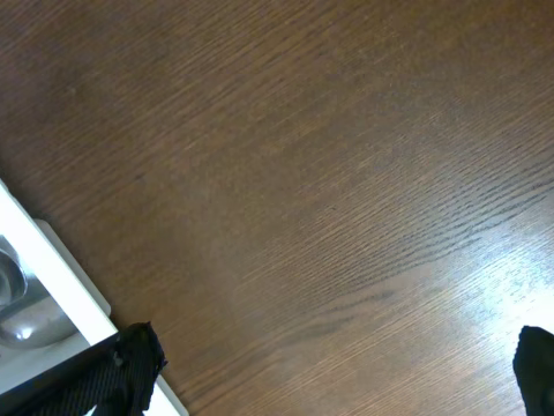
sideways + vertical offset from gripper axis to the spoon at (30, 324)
left 20.4 centimetres and down 10.4 centimetres
